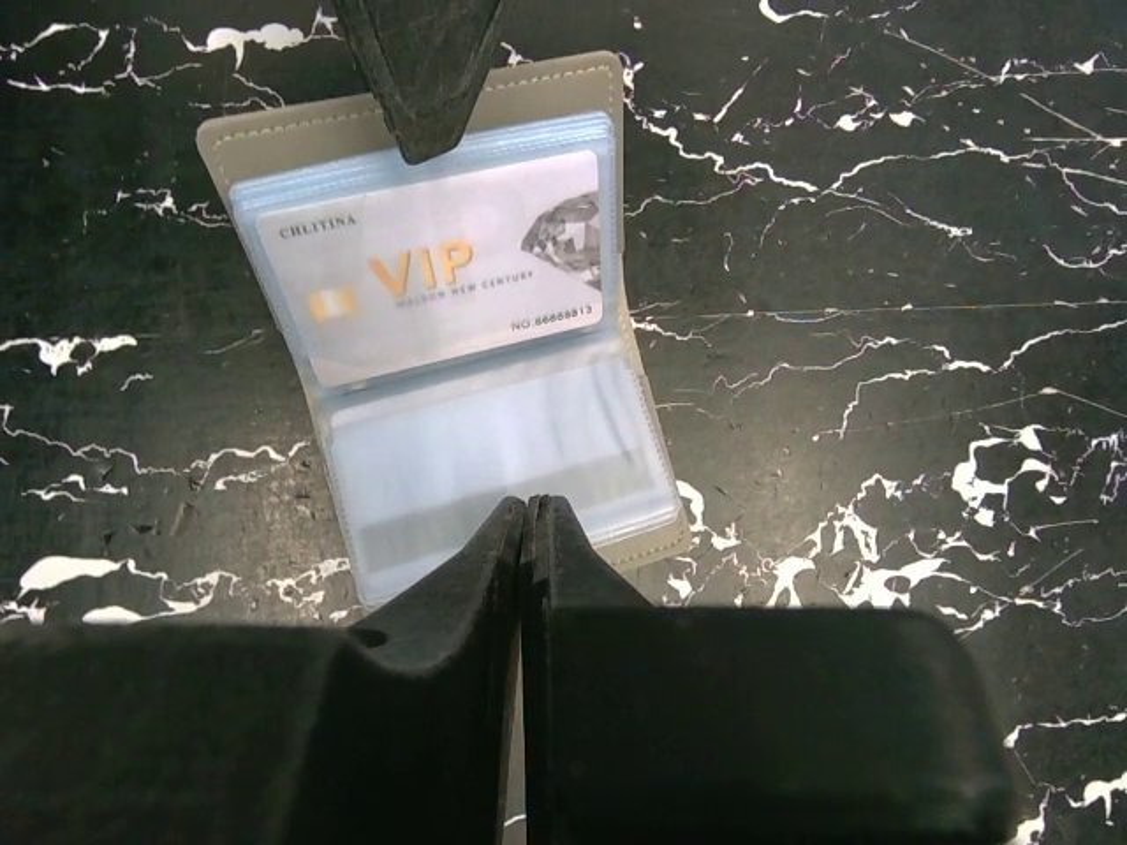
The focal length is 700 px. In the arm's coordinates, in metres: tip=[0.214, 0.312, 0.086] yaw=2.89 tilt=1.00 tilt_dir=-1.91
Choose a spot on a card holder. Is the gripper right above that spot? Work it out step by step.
Card holder: at (451, 405)
Where the gripper would land: (503, 507)
Offset right in the image ≈ -0.017 m
Offset up in the image ≈ 0.030 m
Image right, in the arm's axes = (cos(yaw), sin(yaw)) = (cos(2.89), sin(2.89)) = (-0.969, 0.249)
Image up, in the arm's axes = (-sin(yaw), cos(yaw)) = (-0.249, -0.969)
Move = offset right × image right + offset up × image up = -0.017 × (-0.969, 0.249) + 0.030 × (-0.249, -0.969) = (0.009, -0.033) m
Goal = tip + move = (0.214, 0.312) + (0.009, -0.033) = (0.223, 0.279) m
Length of the move = √(0.009² + (-0.033)²) = 0.034 m
Lined up (within 0.02 m)? 0.034 ≥ 0.02, so no
